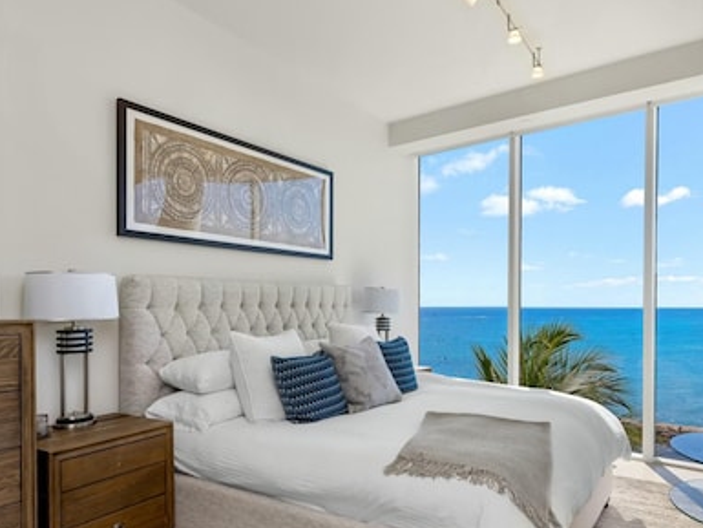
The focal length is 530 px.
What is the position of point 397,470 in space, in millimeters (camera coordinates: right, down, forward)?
(165, 743, 1849)

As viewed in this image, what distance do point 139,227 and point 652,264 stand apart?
3.60 m

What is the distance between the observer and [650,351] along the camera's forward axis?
3950 millimetres

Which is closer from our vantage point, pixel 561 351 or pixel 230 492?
pixel 230 492

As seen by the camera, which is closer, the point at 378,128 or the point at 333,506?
the point at 333,506

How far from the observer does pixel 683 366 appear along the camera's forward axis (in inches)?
156

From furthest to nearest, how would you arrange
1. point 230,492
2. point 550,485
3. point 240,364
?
point 240,364 → point 230,492 → point 550,485

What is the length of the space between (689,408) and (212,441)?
3.61 metres

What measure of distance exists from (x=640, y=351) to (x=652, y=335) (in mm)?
175

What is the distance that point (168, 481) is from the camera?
2377 mm

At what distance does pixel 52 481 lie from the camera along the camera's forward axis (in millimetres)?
1930

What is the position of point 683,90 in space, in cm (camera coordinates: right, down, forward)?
(232, -119, 377)

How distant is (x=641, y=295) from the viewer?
4042 millimetres

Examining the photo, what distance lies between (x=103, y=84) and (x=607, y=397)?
13.5 feet

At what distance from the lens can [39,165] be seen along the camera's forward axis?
2.53 meters

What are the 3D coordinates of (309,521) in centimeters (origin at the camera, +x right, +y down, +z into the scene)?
(-16, 99, 196)

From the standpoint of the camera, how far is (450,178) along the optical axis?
17.5ft

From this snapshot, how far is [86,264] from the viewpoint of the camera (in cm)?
269

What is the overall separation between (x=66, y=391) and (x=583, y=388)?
3775mm

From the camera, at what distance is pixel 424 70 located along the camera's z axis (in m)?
4.05

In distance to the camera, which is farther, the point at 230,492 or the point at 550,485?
the point at 230,492

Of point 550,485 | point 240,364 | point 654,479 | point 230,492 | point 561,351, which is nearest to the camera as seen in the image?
point 550,485

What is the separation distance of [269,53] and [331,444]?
2.77 meters
